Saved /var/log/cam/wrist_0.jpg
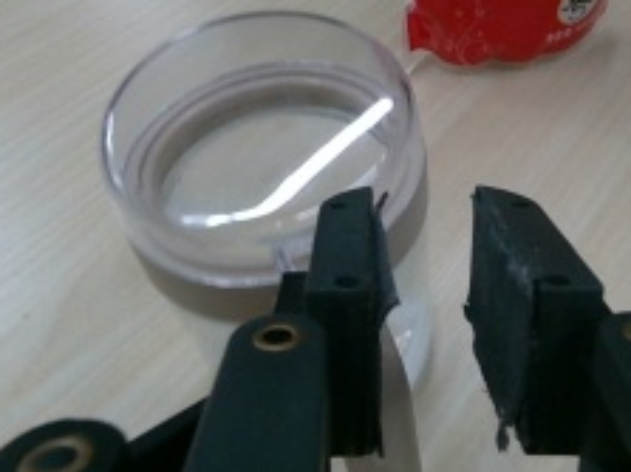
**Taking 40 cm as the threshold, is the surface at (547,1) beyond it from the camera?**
nope

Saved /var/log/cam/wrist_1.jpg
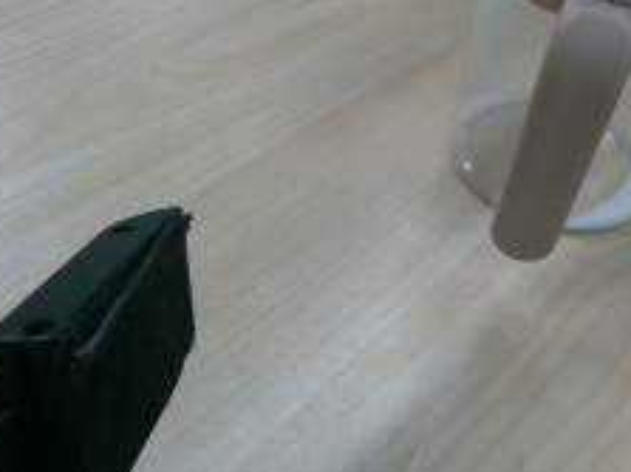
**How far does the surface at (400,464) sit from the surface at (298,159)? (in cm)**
approx. 11.1 cm

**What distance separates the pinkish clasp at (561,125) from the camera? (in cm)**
approx. 13.1 cm

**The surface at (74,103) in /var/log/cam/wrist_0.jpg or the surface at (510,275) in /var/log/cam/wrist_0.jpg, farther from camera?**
the surface at (74,103) in /var/log/cam/wrist_0.jpg

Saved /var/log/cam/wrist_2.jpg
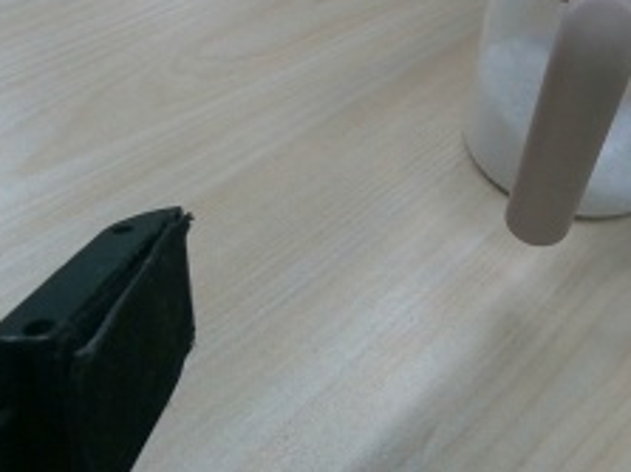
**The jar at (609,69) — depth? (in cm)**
approx. 12.6 cm

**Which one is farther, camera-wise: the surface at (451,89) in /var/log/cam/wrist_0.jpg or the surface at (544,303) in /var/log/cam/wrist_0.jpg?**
the surface at (451,89) in /var/log/cam/wrist_0.jpg

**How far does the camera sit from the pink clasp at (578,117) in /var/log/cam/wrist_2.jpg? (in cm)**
approx. 13.5 cm

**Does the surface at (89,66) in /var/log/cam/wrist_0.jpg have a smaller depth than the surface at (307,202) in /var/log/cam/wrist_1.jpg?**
nope

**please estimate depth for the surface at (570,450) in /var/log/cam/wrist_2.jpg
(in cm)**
approx. 15.1 cm

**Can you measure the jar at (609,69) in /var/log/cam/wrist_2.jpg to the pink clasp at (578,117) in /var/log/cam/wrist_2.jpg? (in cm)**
approx. 1.3 cm

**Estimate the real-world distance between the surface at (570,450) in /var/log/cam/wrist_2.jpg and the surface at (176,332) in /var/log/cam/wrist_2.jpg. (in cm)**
approx. 10.9 cm

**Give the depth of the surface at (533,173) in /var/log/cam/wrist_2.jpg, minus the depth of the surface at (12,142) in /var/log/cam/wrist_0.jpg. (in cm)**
-17.8 cm

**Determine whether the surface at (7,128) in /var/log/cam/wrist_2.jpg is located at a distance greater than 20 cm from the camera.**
yep

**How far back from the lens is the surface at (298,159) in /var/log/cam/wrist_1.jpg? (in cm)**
approx. 22.0 cm

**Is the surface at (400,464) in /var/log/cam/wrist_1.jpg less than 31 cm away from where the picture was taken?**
yep

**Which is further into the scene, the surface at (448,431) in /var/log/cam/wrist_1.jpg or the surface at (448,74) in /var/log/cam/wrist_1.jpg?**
the surface at (448,74) in /var/log/cam/wrist_1.jpg

